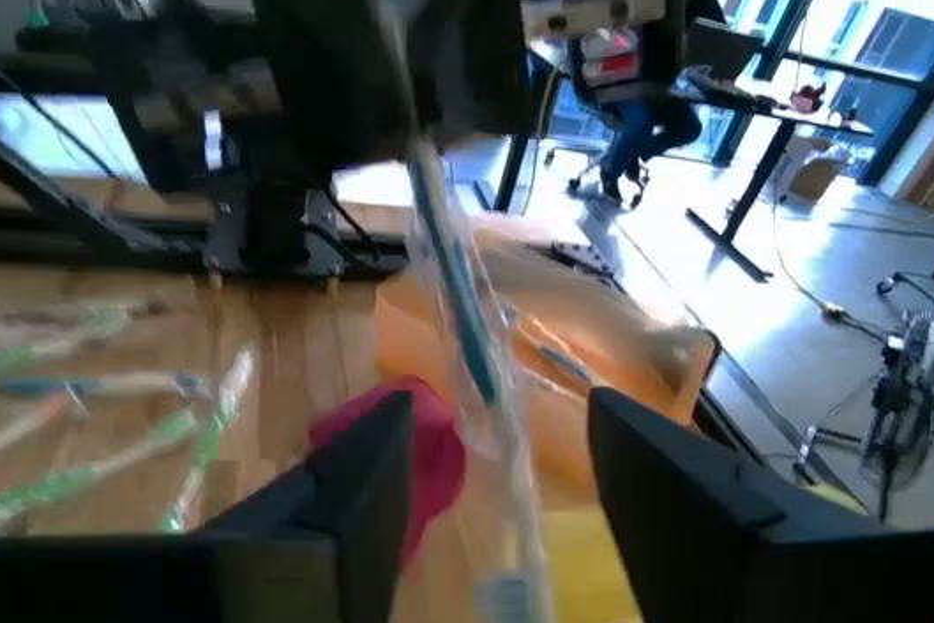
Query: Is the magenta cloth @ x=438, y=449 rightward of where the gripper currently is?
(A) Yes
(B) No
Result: (B)
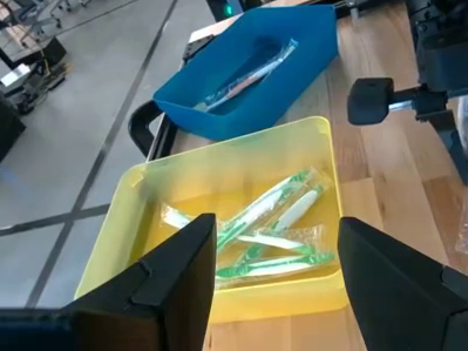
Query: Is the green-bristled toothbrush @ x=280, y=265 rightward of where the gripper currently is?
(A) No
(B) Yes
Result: (B)
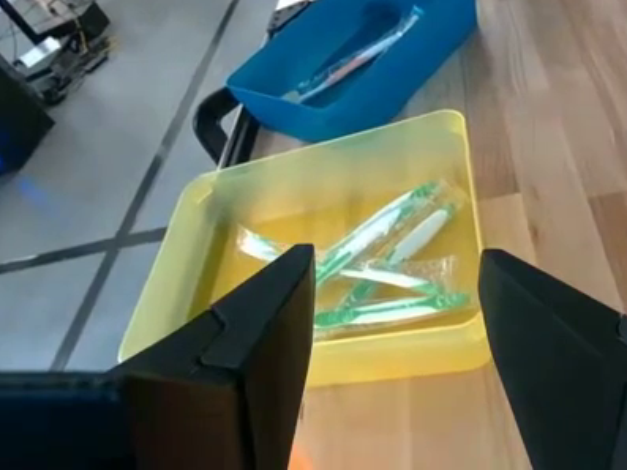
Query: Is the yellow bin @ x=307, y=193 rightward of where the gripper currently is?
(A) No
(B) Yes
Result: (A)
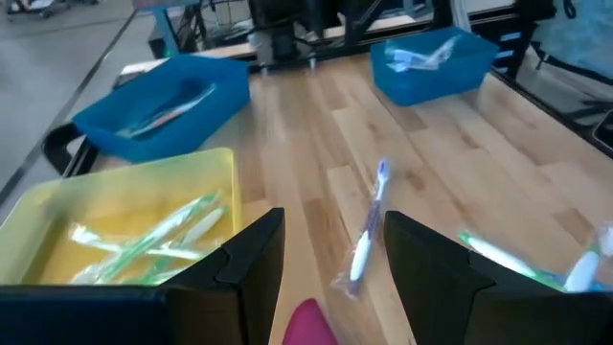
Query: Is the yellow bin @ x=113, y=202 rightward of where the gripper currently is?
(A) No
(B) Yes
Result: (A)
